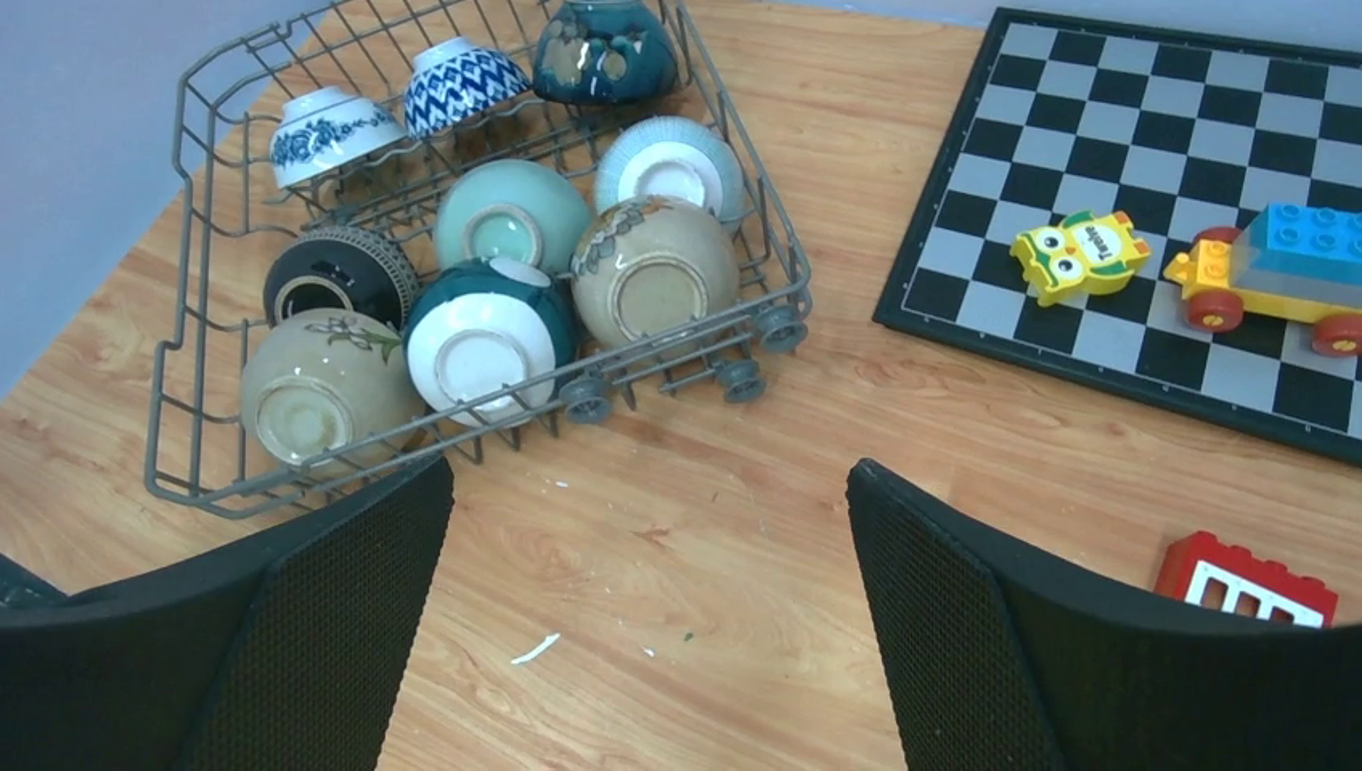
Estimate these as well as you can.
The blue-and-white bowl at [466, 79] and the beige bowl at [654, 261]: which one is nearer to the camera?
the beige bowl
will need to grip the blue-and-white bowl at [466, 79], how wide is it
9.0 centimetres
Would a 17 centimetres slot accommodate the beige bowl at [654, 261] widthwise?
yep
